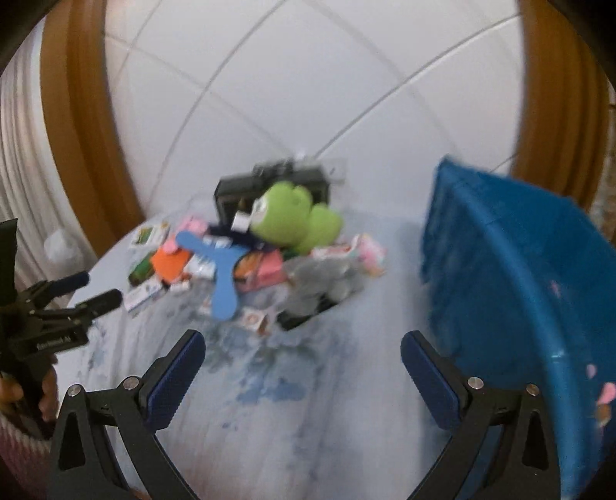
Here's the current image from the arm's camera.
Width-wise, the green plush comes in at 136 mm.
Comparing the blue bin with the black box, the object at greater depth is the black box.
